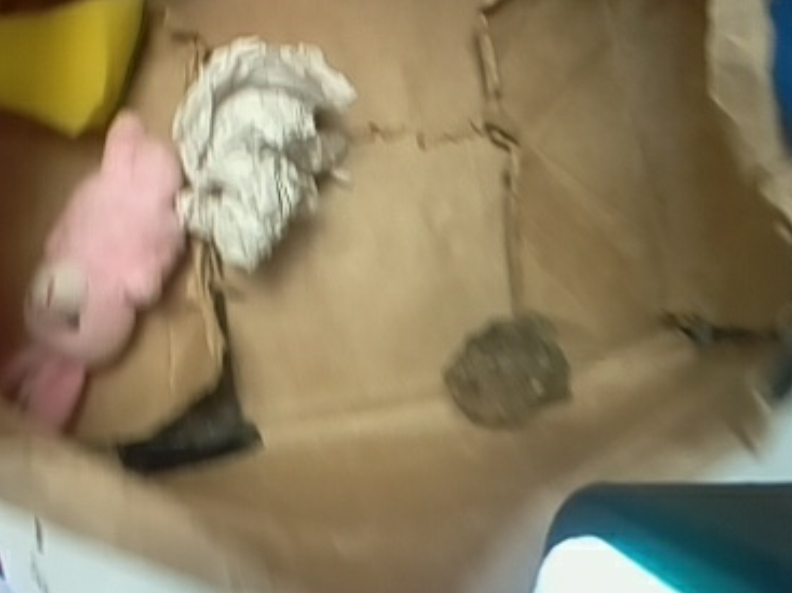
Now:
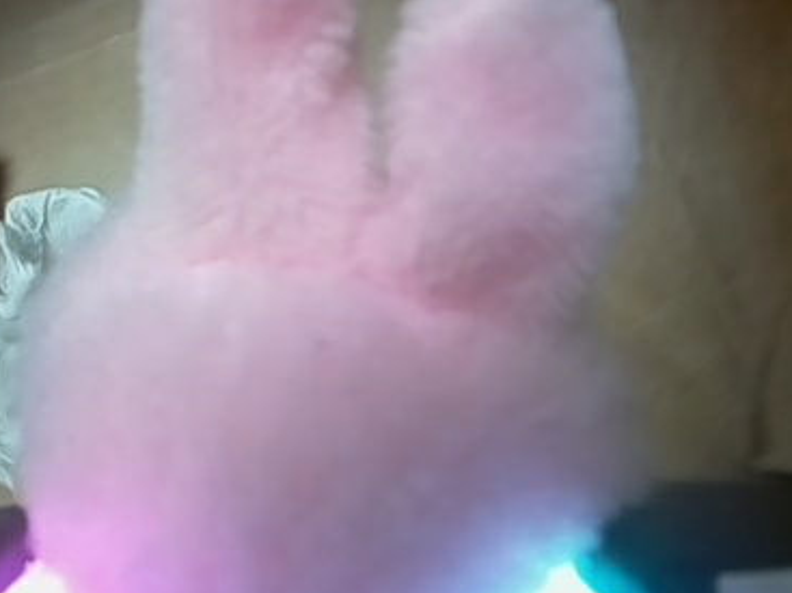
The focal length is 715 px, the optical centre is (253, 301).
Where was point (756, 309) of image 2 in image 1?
[672, 223]
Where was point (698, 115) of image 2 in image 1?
[657, 95]
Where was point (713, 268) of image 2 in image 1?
[650, 193]
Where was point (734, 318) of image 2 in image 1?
[658, 226]
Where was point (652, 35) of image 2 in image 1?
[637, 40]
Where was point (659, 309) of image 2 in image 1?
[610, 213]
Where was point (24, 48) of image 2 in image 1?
out of view
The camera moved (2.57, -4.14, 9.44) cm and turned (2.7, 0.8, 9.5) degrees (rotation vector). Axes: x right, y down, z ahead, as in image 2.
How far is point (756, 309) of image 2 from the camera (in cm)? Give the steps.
Match in image 1: (672, 223)
Lens distortion: too large to triangulate
Depth ≈ 15.3 cm
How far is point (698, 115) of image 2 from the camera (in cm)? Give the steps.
Match in image 1: (657, 95)
Lens distortion: too large to triangulate
Depth ≈ 15.5 cm
